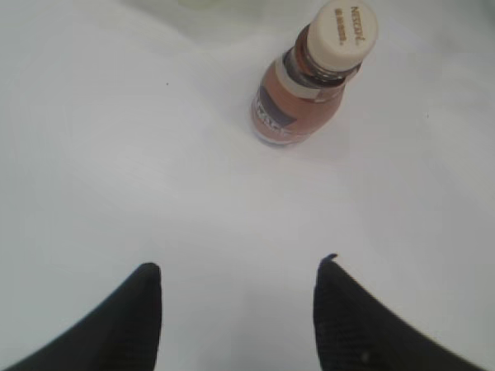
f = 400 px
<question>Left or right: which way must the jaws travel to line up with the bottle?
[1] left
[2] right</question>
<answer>2</answer>
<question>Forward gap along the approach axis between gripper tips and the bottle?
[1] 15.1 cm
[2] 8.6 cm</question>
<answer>1</answer>
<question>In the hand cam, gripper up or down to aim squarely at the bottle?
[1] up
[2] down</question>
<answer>1</answer>
